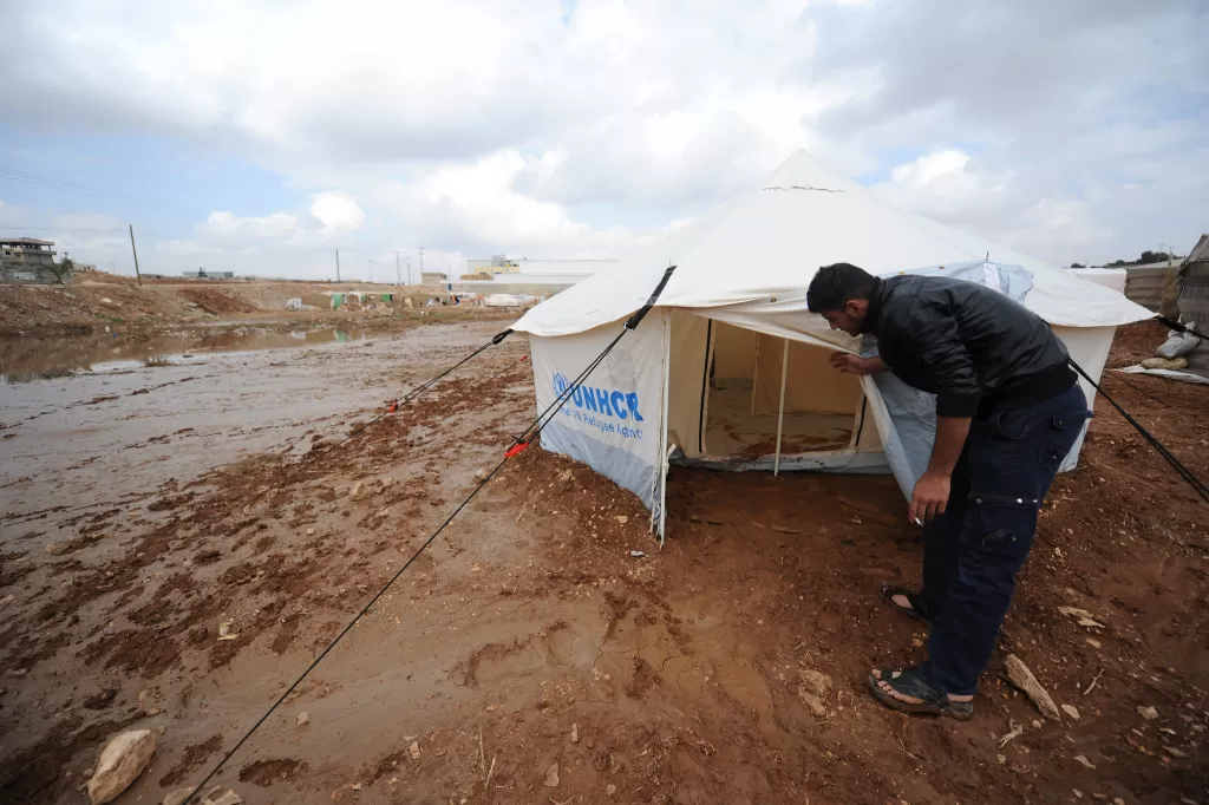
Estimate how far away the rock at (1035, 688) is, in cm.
238.3
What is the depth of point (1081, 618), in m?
2.857
